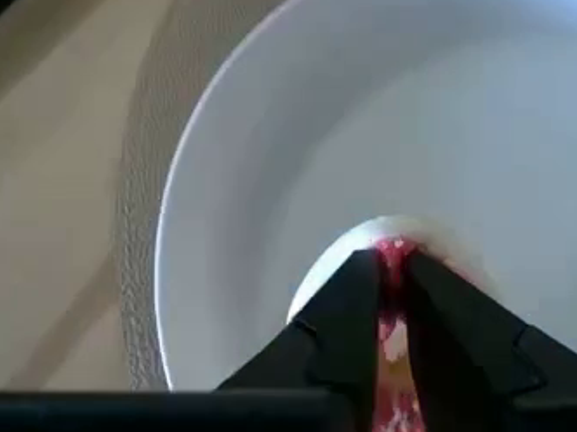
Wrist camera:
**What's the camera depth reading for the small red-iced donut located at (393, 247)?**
4.3 in

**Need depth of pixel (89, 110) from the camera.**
7.3 in

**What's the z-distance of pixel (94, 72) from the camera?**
7.5 in

